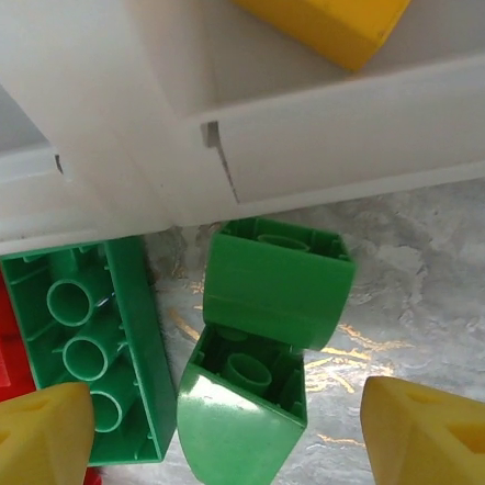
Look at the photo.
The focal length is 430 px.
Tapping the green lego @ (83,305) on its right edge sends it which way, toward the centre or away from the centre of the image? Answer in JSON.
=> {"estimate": "away from the centre"}
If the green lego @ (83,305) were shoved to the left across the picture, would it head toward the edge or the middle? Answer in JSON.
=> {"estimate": "the edge"}
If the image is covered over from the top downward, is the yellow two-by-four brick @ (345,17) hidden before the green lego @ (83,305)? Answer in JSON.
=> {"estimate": "yes"}
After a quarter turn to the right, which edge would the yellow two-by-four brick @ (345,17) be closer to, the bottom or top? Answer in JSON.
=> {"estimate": "bottom"}
